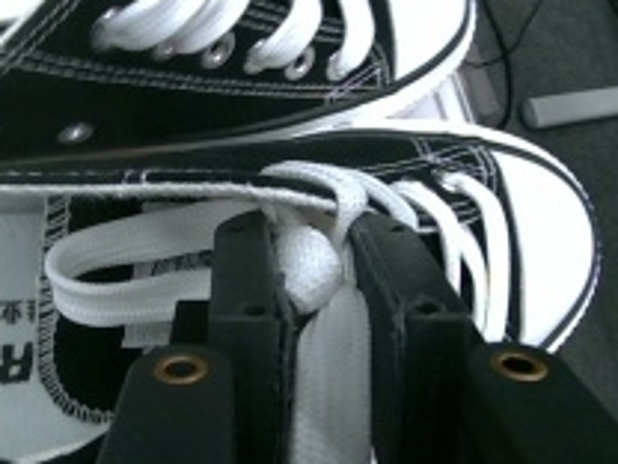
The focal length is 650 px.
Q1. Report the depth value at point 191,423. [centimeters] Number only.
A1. 6.1

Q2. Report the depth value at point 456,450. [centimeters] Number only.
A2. 7.7

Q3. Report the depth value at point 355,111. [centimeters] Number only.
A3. 20.3

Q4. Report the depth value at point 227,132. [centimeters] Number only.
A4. 17.8

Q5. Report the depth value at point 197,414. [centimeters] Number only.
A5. 6.2

